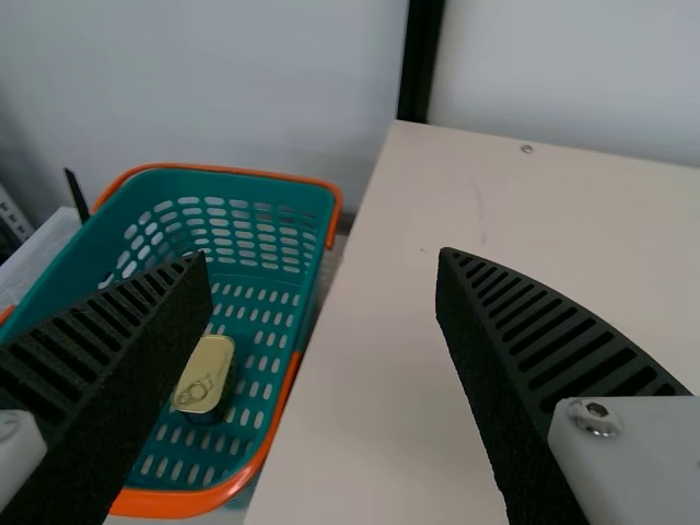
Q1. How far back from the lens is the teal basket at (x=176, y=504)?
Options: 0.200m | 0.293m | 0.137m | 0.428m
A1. 0.293m

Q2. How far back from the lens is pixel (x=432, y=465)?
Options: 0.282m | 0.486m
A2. 0.282m

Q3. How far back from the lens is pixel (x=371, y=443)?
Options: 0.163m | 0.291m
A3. 0.291m

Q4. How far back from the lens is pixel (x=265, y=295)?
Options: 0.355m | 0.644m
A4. 0.644m

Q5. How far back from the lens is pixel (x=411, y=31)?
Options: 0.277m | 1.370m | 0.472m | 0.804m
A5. 0.472m

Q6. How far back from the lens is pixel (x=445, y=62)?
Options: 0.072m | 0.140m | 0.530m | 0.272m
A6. 0.530m

